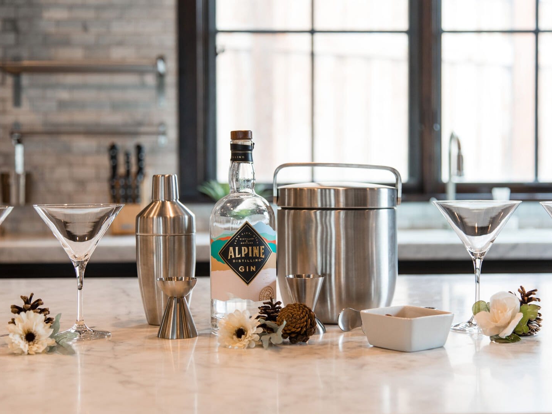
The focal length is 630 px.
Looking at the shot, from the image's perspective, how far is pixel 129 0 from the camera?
327cm

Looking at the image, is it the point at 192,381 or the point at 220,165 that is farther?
the point at 220,165

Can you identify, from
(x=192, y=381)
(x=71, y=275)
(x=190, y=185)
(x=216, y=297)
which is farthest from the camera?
(x=190, y=185)

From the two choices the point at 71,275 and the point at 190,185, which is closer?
the point at 71,275

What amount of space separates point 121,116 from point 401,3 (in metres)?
1.63

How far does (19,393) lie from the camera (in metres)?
0.68

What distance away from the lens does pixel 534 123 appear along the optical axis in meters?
3.42

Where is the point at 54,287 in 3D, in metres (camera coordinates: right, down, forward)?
(-0.52, 0.19, 1.48)

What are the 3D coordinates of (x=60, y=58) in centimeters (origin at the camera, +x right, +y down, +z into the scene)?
(-112, -77, 329)

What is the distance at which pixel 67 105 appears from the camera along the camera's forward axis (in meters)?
3.32

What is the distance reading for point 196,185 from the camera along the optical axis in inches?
132

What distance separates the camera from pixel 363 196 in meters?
1.04

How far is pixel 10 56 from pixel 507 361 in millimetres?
3173

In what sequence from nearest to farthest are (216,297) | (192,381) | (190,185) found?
(192,381), (216,297), (190,185)

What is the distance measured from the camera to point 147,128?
3.28 metres

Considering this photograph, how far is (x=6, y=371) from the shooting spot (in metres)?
0.77

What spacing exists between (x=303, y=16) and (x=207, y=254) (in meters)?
1.64

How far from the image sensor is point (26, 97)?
10.9 ft

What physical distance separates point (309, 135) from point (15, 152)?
61.2 inches

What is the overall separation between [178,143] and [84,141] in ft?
1.61

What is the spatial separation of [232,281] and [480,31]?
9.57 ft

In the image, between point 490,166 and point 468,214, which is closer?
point 468,214

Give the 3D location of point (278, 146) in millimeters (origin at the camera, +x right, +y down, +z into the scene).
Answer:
(12, -333, 3481)
